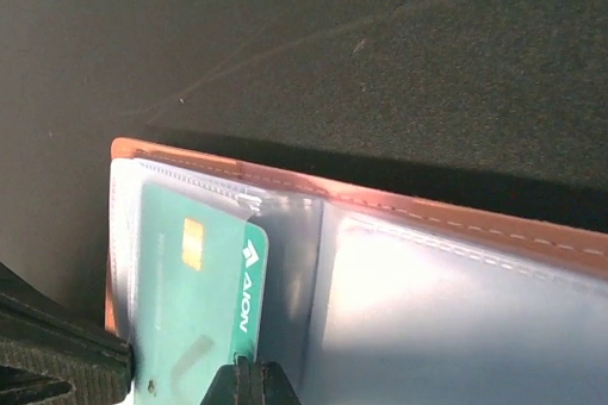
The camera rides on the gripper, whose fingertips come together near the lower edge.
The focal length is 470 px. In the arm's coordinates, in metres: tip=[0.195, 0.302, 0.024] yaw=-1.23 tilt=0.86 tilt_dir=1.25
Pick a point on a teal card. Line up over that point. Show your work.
Teal card: at (202, 261)
Going straight down, the gripper lands at: (302, 370)
Gap right in the picture ≈ -0.015 m
Gap up in the picture ≈ 0.026 m
Picture right, in the arm's axes = (cos(yaw), sin(yaw)) = (cos(-1.23), sin(-1.23)) = (0.334, -0.942)
Picture up, in the arm's axes = (-sin(yaw), cos(yaw)) = (0.942, 0.334)
Move = gap right · picture right + gap up · picture up = -0.015 · (0.334, -0.942) + 0.026 · (0.942, 0.334) = (0.019, 0.023) m
New position = tip + move = (0.195, 0.302) + (0.019, 0.023) = (0.214, 0.325) m
Distance to move = √(0.019² + 0.023²) = 0.030 m
Lined up already (within 0.02 m)? 0.030 ≥ 0.02, so no
